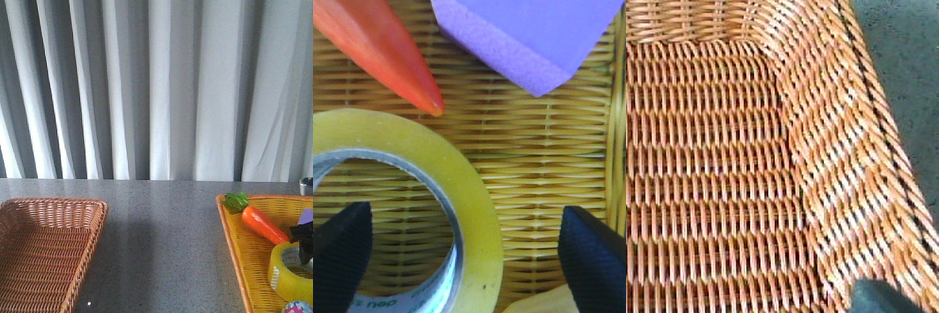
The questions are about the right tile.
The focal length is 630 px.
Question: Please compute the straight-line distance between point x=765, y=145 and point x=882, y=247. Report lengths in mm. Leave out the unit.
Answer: 106

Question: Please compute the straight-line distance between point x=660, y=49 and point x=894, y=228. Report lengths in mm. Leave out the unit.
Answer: 200

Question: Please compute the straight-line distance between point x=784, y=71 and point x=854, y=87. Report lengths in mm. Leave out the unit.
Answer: 74

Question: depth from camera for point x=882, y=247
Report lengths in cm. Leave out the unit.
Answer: 29.4

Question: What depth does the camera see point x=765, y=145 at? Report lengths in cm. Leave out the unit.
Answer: 37.1

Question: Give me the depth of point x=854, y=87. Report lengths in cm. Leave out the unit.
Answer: 33.8

